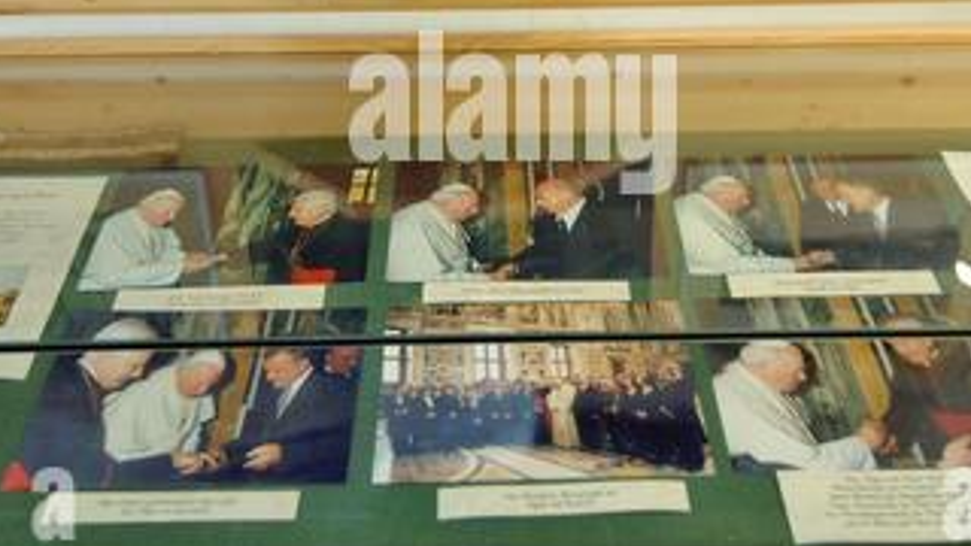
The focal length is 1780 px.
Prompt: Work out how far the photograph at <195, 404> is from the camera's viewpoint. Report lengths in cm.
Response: I'd say 133.9 cm.

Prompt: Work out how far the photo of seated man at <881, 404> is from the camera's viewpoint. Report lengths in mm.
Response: Depth: 1334 mm.

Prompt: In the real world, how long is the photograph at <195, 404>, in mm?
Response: Roughly 250 mm.

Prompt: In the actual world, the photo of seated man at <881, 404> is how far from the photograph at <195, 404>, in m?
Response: approx 0.513 m

